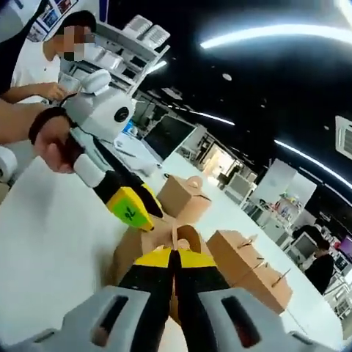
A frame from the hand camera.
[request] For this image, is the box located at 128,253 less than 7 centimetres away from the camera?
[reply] no
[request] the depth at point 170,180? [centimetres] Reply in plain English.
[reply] It's roughly 40.4 centimetres from the lens.
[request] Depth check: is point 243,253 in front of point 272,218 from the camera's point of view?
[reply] yes
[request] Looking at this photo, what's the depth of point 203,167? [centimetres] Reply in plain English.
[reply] About 516.8 centimetres.
